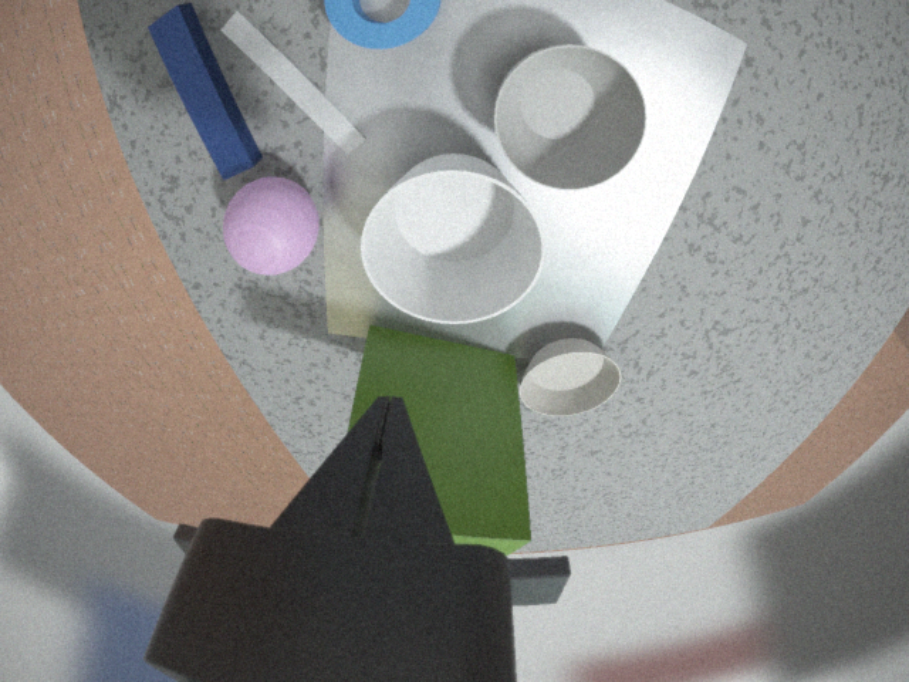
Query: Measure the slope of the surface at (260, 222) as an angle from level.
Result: ~37°.
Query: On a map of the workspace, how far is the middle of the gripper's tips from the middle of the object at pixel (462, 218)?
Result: ~0.025 metres.
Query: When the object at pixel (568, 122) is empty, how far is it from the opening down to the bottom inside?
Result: ~0.039 metres.
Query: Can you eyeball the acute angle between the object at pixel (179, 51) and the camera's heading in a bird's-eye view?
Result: ~16°.
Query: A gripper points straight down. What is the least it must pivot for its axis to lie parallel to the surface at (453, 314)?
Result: ~12°.
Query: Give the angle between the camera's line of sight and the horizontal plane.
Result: ~44°.
